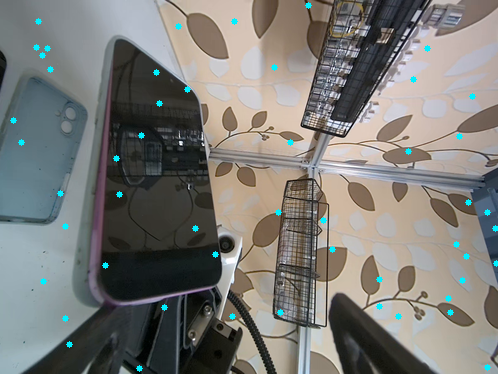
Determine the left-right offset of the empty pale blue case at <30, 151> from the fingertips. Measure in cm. left by 22 cm
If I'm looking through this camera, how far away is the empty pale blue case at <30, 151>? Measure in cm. 23 cm
